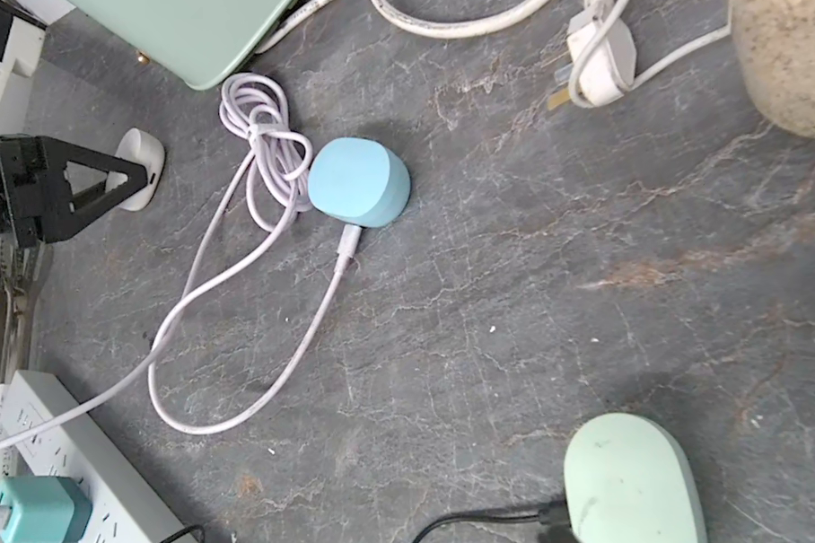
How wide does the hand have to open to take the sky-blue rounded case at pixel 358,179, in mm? Approximately 59 mm.
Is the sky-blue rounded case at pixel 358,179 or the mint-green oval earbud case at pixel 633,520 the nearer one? The mint-green oval earbud case.
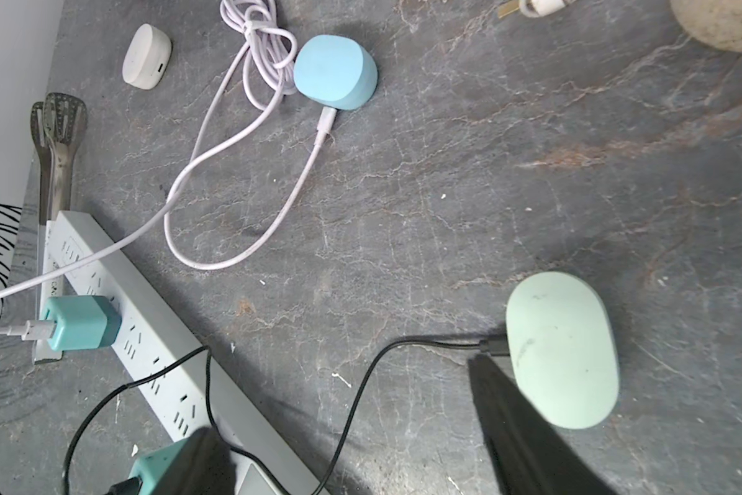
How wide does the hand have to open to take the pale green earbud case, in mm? Approximately 45 mm.
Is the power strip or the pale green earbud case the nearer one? The pale green earbud case.
